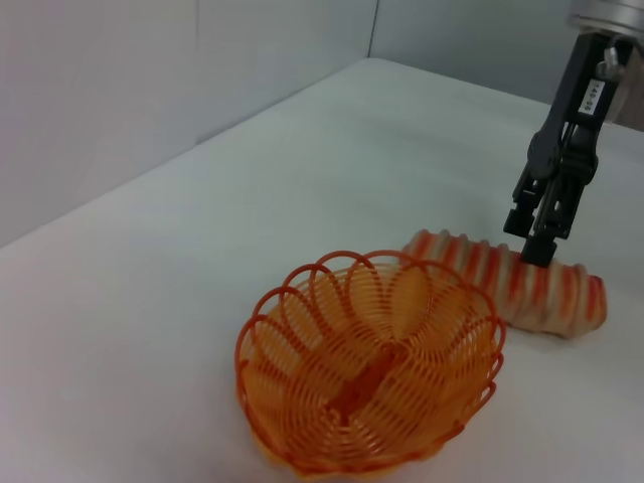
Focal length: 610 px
Compute the depth of the basket @ (x=372, y=372) in camera coordinates.
[A] 0.090 m
[B] 0.179 m
[C] 0.358 m
=> C
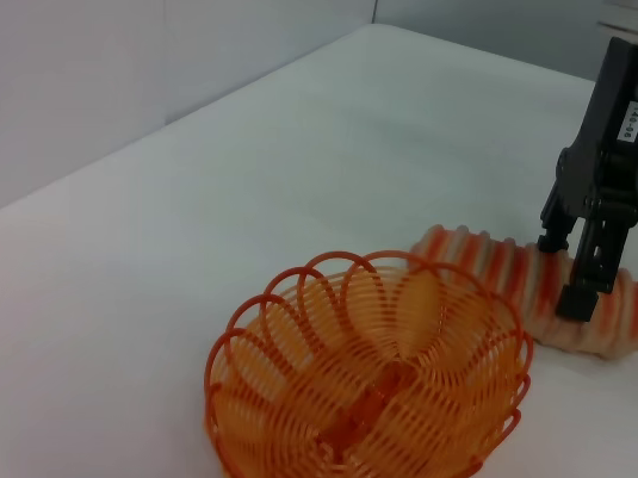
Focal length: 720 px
Compute the depth of the pale wall @ (x=130, y=32) in camera coordinates.
[A] 3.929 m
[B] 0.508 m
[C] 1.987 m
[D] 1.005 m
=> B
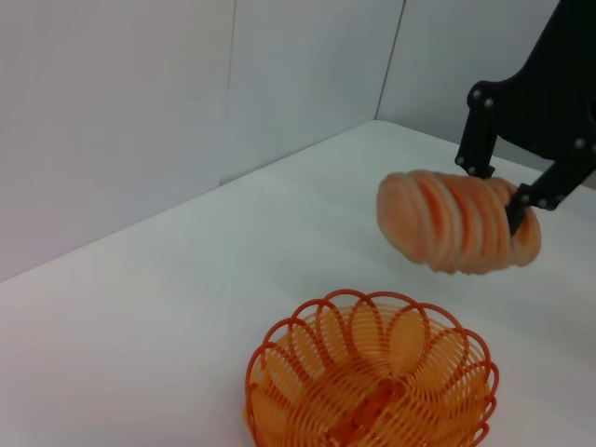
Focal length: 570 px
Compute the depth of the point at (x=158, y=115) in camera coordinates.
[A] 0.940 m
[B] 0.490 m
=> B
